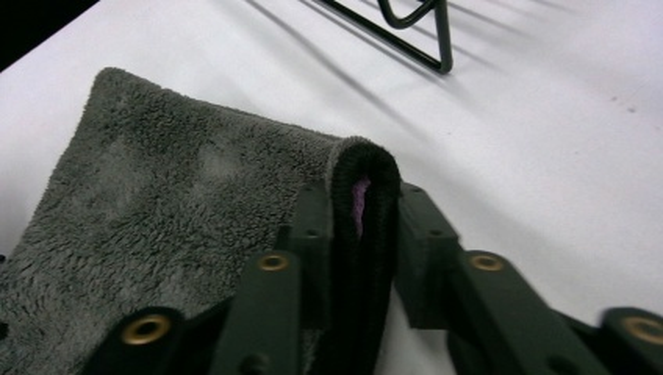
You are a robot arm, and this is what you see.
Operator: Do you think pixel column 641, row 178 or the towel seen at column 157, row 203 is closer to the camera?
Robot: pixel column 641, row 178
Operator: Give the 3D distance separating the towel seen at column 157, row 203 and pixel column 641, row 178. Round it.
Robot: 16 cm
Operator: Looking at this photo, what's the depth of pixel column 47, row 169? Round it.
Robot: 21 cm
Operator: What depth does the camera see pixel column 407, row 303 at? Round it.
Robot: 8 cm
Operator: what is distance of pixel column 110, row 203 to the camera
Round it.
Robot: 14 cm
